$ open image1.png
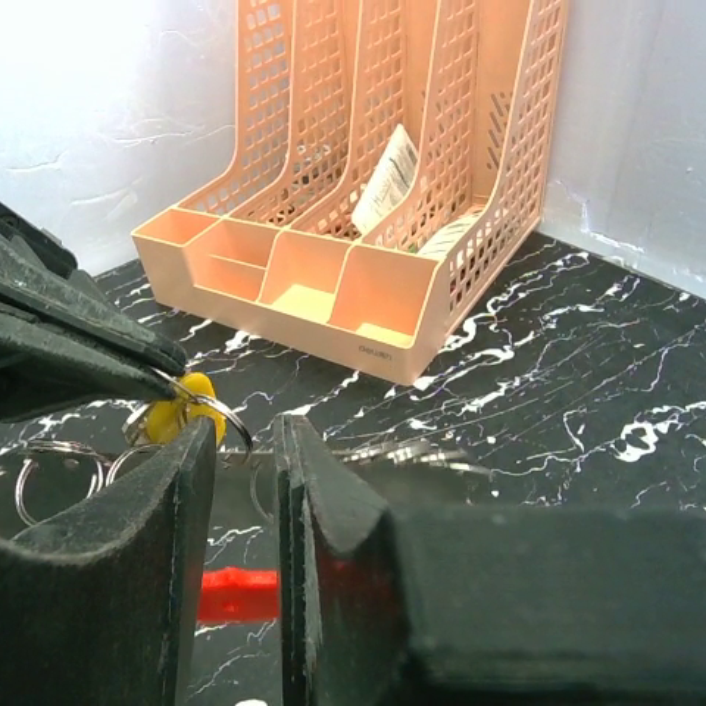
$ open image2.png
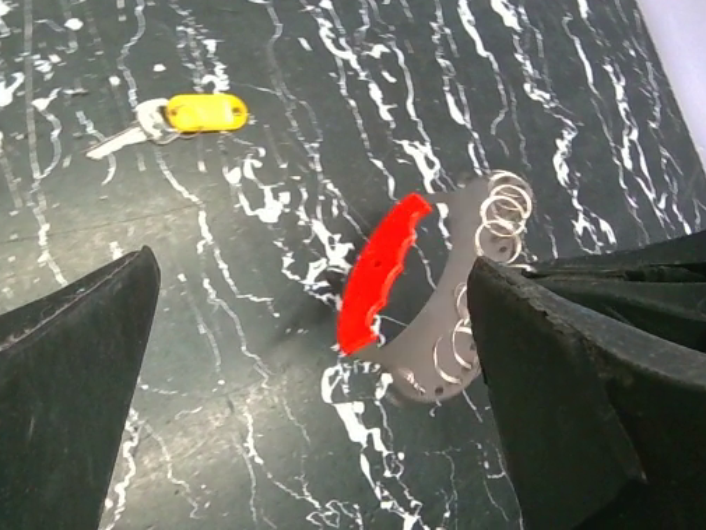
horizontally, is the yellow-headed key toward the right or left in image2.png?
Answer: Left.
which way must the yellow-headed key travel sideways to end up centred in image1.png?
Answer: Right.
